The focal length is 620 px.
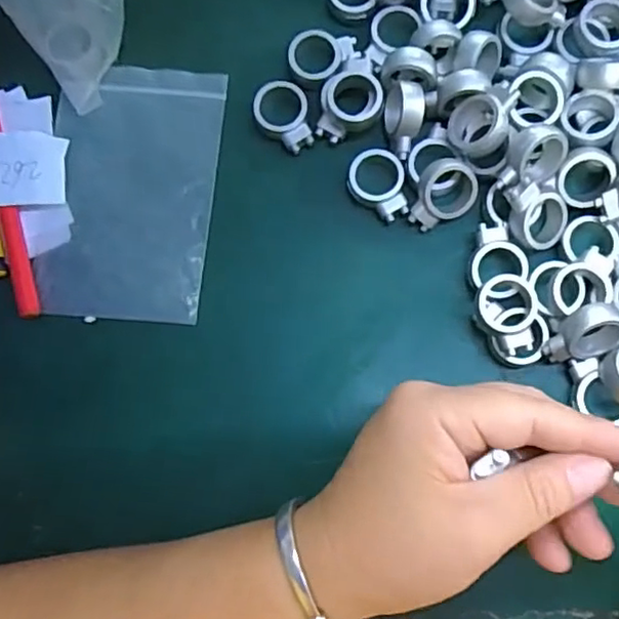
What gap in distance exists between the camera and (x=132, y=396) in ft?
0.940

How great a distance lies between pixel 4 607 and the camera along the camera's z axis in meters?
0.218

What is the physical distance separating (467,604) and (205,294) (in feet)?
0.593

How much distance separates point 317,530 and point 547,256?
6.42 inches

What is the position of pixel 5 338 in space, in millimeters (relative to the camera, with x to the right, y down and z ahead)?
(-139, 14, 295)

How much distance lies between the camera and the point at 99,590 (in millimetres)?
218

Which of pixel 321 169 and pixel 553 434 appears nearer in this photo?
pixel 553 434

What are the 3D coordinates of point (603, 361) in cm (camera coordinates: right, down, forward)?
(12.8, 2.3, 26.1)

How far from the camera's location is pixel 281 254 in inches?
11.56

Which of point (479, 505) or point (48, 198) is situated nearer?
point (479, 505)

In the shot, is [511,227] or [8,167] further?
[8,167]

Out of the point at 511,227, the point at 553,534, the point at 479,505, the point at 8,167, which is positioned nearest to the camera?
the point at 479,505

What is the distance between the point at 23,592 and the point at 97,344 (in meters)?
0.109

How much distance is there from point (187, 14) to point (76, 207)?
111mm

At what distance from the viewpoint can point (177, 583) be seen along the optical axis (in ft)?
0.698

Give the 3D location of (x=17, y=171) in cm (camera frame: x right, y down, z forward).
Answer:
(-13.4, -6.3, 29.9)

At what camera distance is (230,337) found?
0.289 metres

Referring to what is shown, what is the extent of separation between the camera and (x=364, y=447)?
0.693ft

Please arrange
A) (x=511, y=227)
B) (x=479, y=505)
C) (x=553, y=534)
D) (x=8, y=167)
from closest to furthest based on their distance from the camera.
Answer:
(x=479, y=505) → (x=553, y=534) → (x=511, y=227) → (x=8, y=167)

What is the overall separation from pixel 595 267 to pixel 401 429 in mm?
125

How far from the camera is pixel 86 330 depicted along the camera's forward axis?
11.55 inches

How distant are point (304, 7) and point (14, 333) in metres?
0.211

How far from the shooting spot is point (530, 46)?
0.297 m
